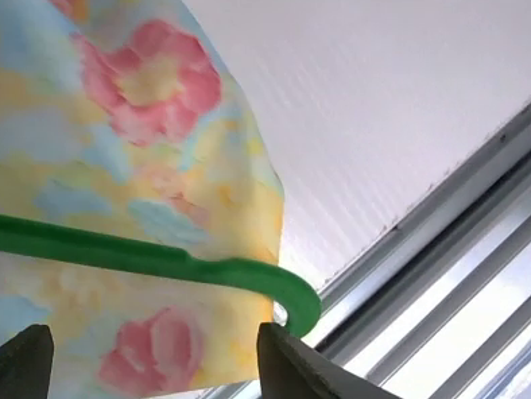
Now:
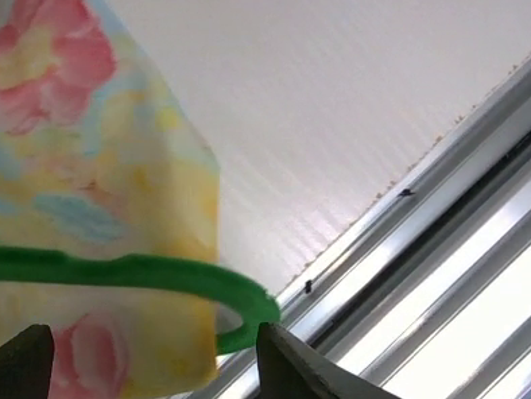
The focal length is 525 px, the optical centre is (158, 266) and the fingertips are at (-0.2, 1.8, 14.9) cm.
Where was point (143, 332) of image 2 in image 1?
[217, 326]
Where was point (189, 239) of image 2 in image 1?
[262, 250]
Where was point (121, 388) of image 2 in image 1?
[194, 375]
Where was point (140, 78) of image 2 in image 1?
[236, 110]
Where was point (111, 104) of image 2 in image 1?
[208, 128]
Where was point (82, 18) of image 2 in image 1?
[199, 53]
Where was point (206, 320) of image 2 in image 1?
[266, 318]
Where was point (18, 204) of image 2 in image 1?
[115, 205]
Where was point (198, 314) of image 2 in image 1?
[262, 313]
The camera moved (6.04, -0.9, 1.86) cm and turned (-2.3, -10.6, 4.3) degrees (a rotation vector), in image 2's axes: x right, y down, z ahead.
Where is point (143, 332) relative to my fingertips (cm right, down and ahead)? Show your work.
Match in image 1: (217, 326)
Lens distortion: small
With the camera's turn undone = (217, 326) rotated by (2.3, 10.6, -4.3) degrees = (322, 298)
Shift in x = 322 − 143 = 179 px
Pixels from centre = 322 − 158 = 164 px
Depth = (focal length × move right − pixels from centre × move ahead) ÷ shift = (525 × 6.04 − 164 × 1.86) ÷ 179 = (3171 − 305.04) ÷ 179 = 2865.96 ÷ 179 = 16.0 cm
Right of the camera = (x − centre x) × depth ÷ focal length = (143 − 158) × 16.0 ÷ 525 = -0.5 cm
Down from the camera = (y − centre y) × depth ÷ focal length = (332 − 266) × 16.0 ÷ 525 = 2.0 cm
From the fingertips = (right, down, depth) − fingertips = (-0.5, 2.0, 16.0) − (-0.2, 1.8, 14.9) = (-0.3, 0.2, 1.1) cm
Between the fingers? yes
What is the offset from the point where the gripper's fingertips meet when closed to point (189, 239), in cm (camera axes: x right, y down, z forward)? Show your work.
Match in image 1: (262, 250)
Lens distortion: small
With the camera's turn undone = (262, 250) rotated by (2.3, 10.6, -4.3) degrees = (366, 215)
Shift in x = 366 − 189 = 177 px
Pixels from centre = 366 − 158 = 208 px
Depth = (focal length × move right − pixels from centre × move ahead) ÷ shift = (525 × 6.04 − 208 × 1.86) ÷ 177 = (3171 − 386.88) ÷ 177 = 2784.12 ÷ 177 = 15.7 cm
Right of the camera = (x − centre x) × depth ÷ focal length = (189 − 158) × 15.7 ÷ 525 = 0.9 cm
Down from the camera = (y − centre y) × depth ÷ focal length = (239 − 266) × 15.7 ÷ 525 = -0.8 cm
From the fingertips = (right, down, depth) − fingertips = (0.9, -0.8, 15.7) − (-0.2, 1.8, 14.9) = (1.1, -2.6, 0.8) cm
Between the fingers? no
